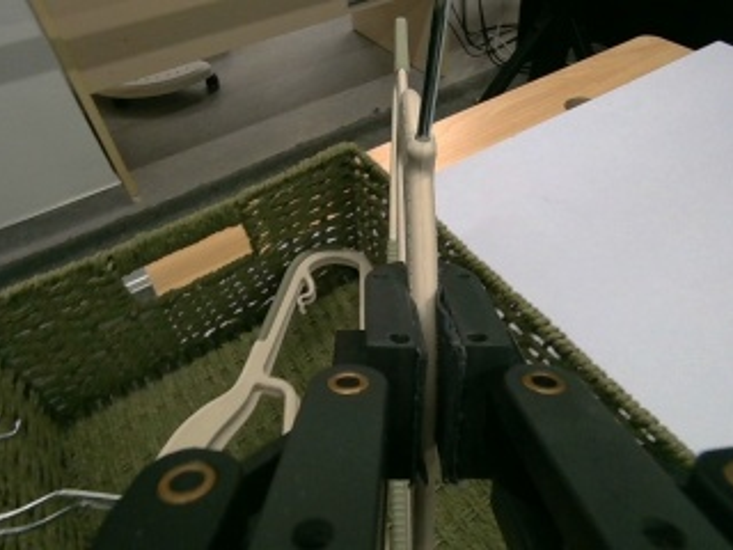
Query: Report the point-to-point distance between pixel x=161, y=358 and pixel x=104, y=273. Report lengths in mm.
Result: 94
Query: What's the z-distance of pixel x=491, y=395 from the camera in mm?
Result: 77
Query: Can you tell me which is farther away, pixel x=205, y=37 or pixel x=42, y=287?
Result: pixel x=205, y=37
